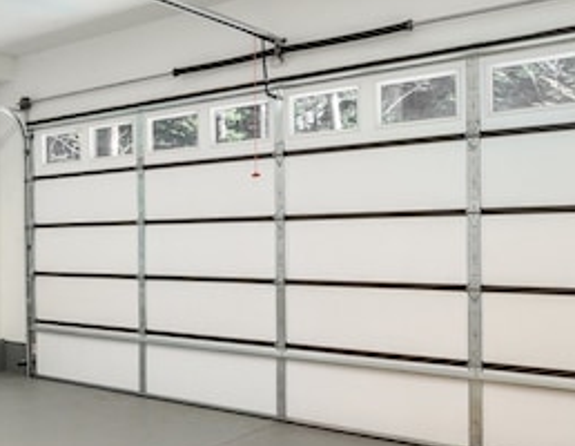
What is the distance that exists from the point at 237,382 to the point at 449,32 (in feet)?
10.4

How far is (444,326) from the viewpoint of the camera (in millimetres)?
4947

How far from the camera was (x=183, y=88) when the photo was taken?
6.01m

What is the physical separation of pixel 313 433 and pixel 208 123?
104 inches

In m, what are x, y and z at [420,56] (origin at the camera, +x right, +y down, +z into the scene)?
(0.89, -1.17, 4.96)

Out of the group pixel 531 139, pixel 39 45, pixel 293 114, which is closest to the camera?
pixel 531 139

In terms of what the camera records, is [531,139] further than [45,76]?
No

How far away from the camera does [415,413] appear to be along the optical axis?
505cm

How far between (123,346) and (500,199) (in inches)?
142

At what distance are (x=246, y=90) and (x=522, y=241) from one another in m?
2.37

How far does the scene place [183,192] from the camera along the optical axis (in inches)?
238

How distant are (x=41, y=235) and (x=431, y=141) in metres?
4.16

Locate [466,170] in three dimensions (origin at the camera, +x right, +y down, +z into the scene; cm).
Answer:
(115, -37, 484)

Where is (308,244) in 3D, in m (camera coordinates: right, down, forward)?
(0.13, 0.15, 5.45)

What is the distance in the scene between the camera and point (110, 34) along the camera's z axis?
21.2 ft

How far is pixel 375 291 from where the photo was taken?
17.0 feet

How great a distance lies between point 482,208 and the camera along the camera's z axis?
481cm

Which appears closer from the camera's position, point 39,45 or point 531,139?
point 531,139

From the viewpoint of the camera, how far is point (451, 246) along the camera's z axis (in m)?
4.92

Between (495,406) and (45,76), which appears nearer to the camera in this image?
(495,406)

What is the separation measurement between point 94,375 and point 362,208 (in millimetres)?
3232

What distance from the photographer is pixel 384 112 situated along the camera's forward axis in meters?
5.16

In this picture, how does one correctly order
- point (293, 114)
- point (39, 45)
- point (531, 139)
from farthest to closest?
point (39, 45) → point (293, 114) → point (531, 139)
